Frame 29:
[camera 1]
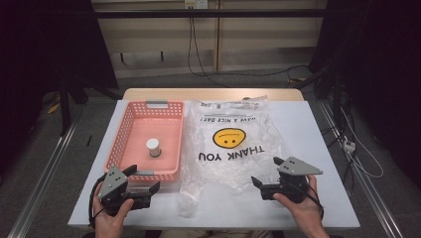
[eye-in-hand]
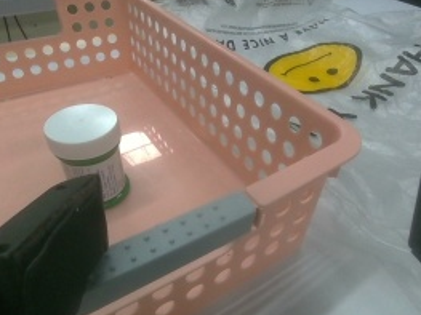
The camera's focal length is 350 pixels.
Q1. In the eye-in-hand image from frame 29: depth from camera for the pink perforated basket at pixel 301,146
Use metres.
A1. 0.178

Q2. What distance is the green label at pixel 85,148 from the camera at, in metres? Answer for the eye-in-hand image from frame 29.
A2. 0.190

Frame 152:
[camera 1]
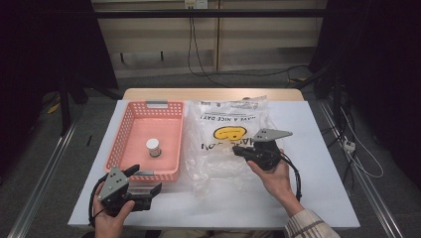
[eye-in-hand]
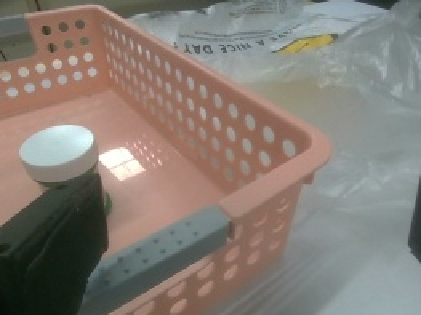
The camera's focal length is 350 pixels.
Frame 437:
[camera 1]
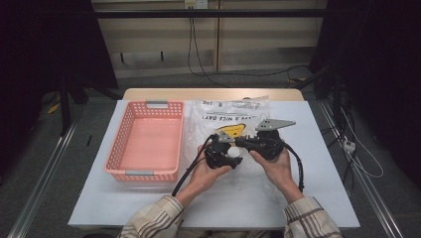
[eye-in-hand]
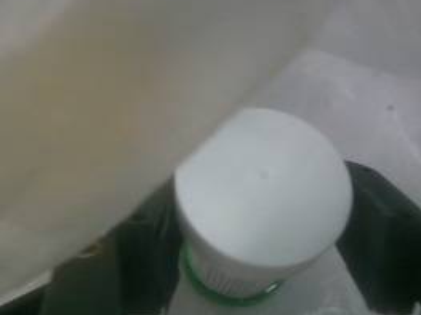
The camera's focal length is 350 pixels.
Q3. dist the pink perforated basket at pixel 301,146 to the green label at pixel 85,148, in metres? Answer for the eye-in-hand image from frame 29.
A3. 0.115

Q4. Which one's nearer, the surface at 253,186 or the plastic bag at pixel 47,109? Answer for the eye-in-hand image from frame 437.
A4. surface at 253,186

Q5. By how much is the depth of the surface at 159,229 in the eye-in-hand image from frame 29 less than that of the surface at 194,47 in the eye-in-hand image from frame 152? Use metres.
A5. 0.298

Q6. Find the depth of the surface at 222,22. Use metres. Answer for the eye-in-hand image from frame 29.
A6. 0.407

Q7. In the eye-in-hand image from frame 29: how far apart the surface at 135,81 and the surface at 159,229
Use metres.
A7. 0.272

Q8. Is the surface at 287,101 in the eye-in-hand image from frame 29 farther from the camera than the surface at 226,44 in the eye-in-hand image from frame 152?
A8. No

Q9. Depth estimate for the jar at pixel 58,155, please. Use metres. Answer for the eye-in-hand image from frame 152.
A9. 0.193

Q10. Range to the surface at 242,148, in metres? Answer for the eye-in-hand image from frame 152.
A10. 0.207

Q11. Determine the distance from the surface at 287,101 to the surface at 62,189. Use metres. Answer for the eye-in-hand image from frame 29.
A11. 0.128

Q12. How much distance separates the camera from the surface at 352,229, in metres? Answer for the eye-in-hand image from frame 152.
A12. 0.219

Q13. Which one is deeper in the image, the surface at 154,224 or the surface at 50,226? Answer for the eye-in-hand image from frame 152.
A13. surface at 154,224

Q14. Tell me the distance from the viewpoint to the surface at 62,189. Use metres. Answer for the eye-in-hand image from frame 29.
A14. 0.080

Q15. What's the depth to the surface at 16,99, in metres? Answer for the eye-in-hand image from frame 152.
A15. 0.330

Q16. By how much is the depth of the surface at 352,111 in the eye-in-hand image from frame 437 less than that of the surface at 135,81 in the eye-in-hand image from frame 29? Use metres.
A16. 0.193

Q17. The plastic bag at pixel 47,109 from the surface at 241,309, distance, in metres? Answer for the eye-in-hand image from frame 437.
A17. 0.101

